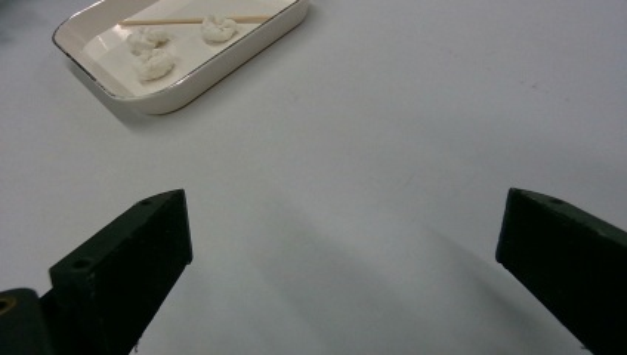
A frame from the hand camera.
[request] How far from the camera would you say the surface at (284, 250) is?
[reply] 123 millimetres.
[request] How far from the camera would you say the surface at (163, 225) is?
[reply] 78 millimetres.
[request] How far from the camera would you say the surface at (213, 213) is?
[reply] 138 millimetres.
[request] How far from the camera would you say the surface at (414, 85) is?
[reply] 166 millimetres.
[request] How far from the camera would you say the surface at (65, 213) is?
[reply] 151 millimetres.
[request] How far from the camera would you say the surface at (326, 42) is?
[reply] 202 millimetres.
